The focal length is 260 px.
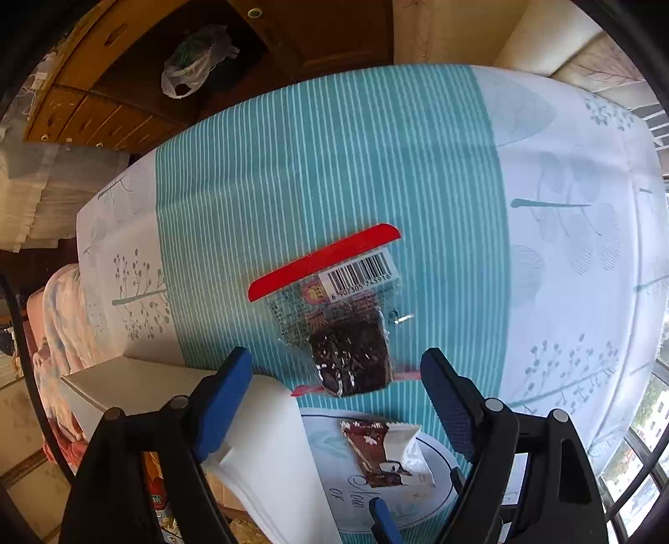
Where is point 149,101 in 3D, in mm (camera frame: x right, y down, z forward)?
(-665, -659, 569)

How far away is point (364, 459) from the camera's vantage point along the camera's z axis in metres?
0.148

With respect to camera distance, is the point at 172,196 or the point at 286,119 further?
the point at 172,196

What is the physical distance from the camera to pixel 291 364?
0.154 metres

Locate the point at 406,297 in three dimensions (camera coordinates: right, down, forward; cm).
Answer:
(3.9, 0.7, 13.2)

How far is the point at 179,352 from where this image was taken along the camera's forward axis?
178mm

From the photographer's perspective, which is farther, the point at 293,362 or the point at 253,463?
the point at 293,362

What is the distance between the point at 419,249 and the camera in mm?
126

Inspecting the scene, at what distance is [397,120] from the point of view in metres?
0.115

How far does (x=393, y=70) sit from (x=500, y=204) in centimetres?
9.7

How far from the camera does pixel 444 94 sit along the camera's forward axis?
10.5cm

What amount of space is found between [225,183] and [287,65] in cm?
75.9

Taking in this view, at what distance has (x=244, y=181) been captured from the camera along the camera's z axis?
5.47 inches

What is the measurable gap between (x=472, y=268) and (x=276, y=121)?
0.138m

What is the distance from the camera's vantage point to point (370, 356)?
4.90 inches

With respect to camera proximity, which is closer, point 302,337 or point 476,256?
point 476,256

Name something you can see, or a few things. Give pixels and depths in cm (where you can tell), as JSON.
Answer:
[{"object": "clear packet", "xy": [335, 318]}, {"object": "table", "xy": [335, 168], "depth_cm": 12.7}, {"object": "wrapper", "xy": [385, 452], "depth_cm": 13.6}]

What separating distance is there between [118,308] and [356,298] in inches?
9.31
